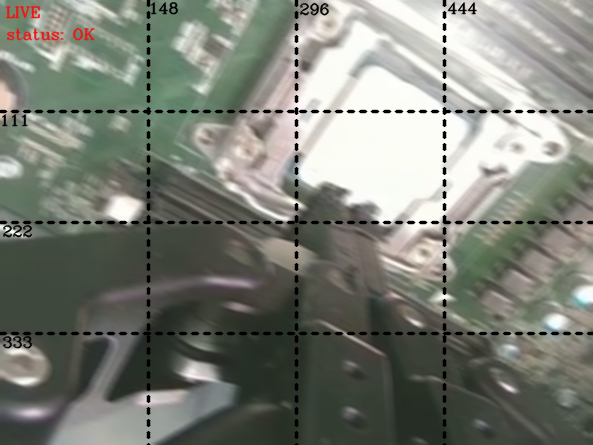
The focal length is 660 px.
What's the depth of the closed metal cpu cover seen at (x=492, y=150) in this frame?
21 centimetres
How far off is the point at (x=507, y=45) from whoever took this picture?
19 centimetres
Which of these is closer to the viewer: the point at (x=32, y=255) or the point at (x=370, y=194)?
the point at (x=32, y=255)
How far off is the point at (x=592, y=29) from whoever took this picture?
19 centimetres
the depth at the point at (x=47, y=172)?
22 centimetres
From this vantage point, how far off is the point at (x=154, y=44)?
20 centimetres
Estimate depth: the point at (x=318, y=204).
15 centimetres
